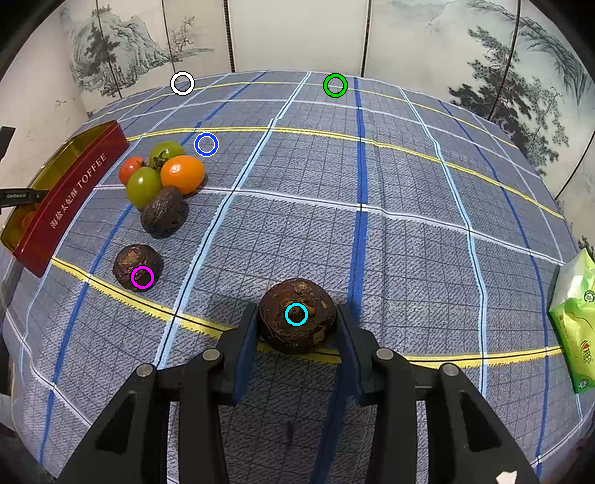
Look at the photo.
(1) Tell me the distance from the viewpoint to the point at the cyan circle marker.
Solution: about 103 millimetres
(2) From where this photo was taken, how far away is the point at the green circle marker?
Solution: about 347 millimetres
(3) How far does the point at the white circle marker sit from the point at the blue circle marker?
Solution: about 437 millimetres
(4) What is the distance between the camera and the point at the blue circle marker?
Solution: about 225 millimetres
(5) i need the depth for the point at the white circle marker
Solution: about 430 millimetres
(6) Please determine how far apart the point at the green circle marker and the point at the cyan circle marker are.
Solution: about 433 millimetres
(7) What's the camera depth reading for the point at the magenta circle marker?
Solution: about 122 millimetres
